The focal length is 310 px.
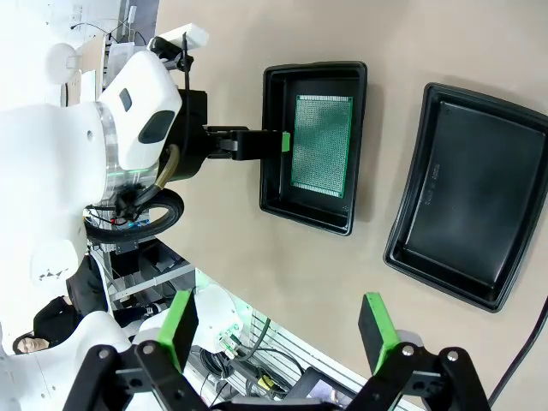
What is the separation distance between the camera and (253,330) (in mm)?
753

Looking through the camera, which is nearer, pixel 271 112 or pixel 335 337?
pixel 271 112

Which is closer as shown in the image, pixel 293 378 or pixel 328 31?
pixel 328 31

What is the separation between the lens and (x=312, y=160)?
379 mm

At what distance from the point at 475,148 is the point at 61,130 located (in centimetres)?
35.1

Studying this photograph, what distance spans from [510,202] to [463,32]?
174 millimetres

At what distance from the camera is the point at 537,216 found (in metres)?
0.20

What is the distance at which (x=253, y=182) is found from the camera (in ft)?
1.50

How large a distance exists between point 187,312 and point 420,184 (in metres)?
0.26

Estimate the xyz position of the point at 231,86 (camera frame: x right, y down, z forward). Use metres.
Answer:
(-0.065, -0.197, 0.447)

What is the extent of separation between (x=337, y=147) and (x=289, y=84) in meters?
0.11

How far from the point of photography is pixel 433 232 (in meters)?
0.29

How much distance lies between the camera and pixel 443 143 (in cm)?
26.9

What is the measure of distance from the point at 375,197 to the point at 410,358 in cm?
26.9

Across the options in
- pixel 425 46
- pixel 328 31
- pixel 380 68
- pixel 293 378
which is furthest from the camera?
pixel 293 378

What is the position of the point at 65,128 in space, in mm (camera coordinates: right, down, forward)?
(-144, -59, 173)

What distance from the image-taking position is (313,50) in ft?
1.12

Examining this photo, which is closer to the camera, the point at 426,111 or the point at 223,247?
the point at 426,111

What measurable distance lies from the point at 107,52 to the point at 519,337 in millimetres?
2225

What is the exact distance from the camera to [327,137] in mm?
357

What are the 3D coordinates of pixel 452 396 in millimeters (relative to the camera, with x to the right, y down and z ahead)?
(54, 55, 69)

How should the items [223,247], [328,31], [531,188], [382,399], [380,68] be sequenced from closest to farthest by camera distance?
[382,399] < [531,188] < [380,68] < [328,31] < [223,247]

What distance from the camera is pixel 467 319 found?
28.0 cm
